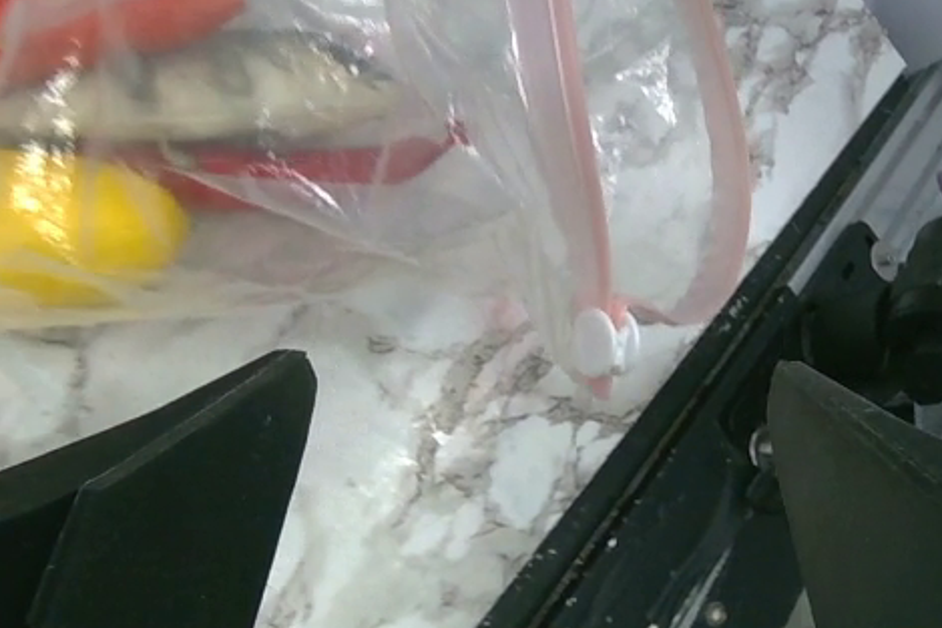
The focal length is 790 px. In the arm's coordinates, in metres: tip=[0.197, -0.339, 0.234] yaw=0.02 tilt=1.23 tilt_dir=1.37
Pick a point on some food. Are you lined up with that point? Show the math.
Food: pixel (23, 227)
Spot straight below the gripper: (278, 455)
Offset right in the image: about -0.098 m
Offset up in the image: about 0.063 m
Image right, in the arm's axes = (cos(yaw), sin(yaw)) = (cos(0.02), sin(0.02)) = (1.000, 0.020)
Image up, in the arm's axes = (-sin(yaw), cos(yaw)) = (-0.020, 1.000)
Move = offset right * image right + offset up * image up = -0.098 * (1.000, 0.020) + 0.063 * (-0.020, 1.000) = (-0.099, 0.061) m
New position = tip + move = (0.197, -0.339) + (-0.099, 0.061) = (0.098, -0.278) m
Distance to move = sqrt((-0.099)^2 + 0.061^2) = 0.116 m
Lined up (within 0.02 m)? 0.116 >= 0.02, so no
